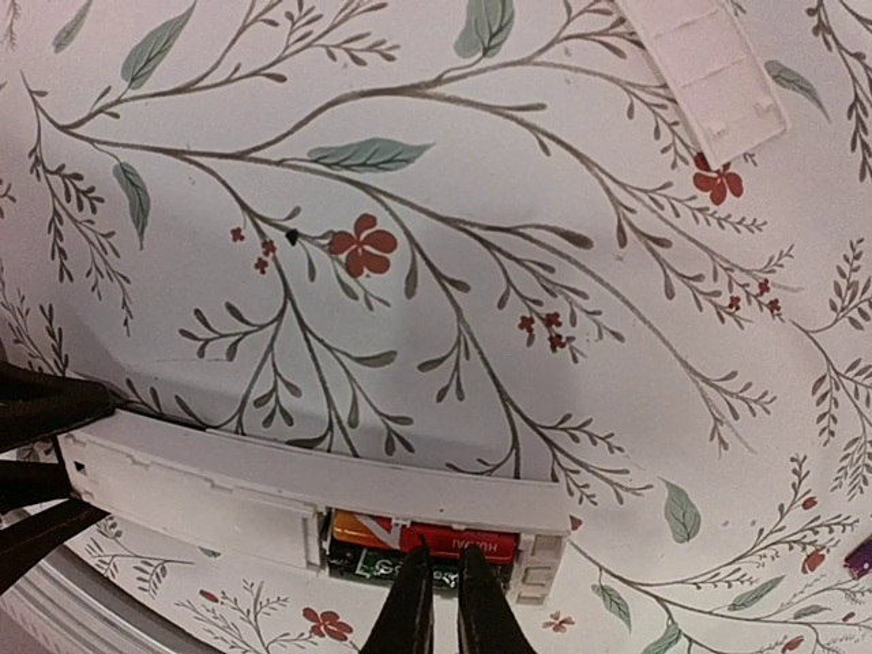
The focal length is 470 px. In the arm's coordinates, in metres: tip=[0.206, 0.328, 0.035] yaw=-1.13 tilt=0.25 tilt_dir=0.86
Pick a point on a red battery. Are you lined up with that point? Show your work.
Red battery: pixel (374, 532)
Where the gripper would land: (446, 547)
Gap right in the picture: about -0.017 m
Gap up in the picture: about 0.004 m
Picture right, in the arm's axes = (cos(yaw), sin(yaw)) = (cos(-1.13), sin(-1.13)) = (0.427, -0.904)
Picture up, in the arm's axes = (-sin(yaw), cos(yaw)) = (0.904, 0.427)
Move = gap right * picture right + gap up * picture up = -0.017 * (0.427, -0.904) + 0.004 * (0.904, 0.427) = (-0.004, 0.017) m
Goal = tip + move = (0.206, 0.328) + (-0.004, 0.017) = (0.202, 0.345) m
Length of the move = sqrt((-0.004)^2 + 0.017^2) = 0.017 m
Lined up (within 0.02 m)? 0.017 < 0.02, so yes
